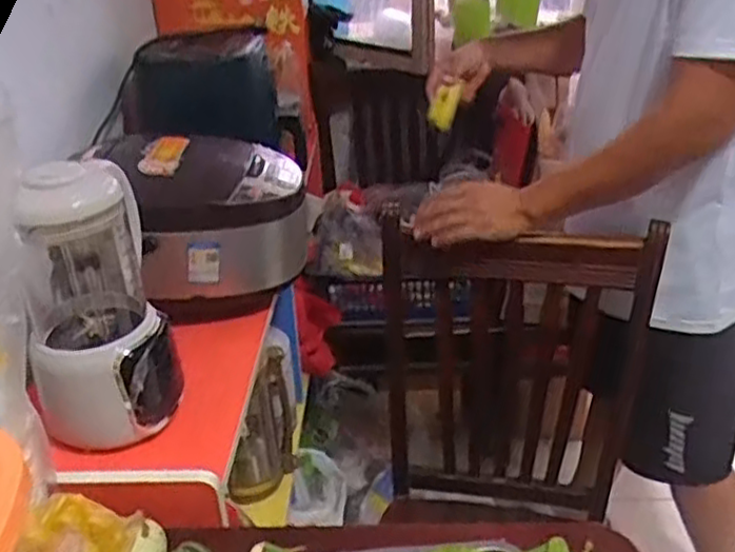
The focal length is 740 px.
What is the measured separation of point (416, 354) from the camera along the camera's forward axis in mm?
1626

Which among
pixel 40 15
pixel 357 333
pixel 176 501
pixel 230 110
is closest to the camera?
pixel 176 501

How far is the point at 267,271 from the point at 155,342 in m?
0.258

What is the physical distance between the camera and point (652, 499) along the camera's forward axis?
1.680 metres

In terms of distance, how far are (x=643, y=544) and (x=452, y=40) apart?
126.7 centimetres

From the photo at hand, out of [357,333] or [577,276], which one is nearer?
[577,276]

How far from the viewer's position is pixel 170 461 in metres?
1.071

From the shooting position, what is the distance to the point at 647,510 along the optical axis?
1.676 meters

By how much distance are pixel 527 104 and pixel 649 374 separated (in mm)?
697

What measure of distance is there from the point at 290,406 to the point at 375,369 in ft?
1.312

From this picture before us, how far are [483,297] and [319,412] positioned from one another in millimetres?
423

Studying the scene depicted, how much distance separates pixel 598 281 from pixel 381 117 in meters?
0.934

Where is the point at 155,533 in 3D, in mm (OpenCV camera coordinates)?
(-217, 264, 761)

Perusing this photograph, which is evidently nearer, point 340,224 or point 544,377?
point 544,377

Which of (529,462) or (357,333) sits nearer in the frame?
(357,333)

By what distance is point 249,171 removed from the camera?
1088mm

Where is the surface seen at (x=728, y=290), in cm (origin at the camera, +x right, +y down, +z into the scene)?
(50.2, 2.0, 103.6)

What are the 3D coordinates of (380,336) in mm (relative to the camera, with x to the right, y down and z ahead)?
(28, 130, 1598)

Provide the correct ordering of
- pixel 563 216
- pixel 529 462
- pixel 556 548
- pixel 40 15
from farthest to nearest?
1. pixel 529 462
2. pixel 40 15
3. pixel 563 216
4. pixel 556 548

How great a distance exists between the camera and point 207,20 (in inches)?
66.33

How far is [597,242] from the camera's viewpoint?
1037 millimetres

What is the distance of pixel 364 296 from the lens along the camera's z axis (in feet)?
5.252

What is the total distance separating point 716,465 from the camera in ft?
4.001
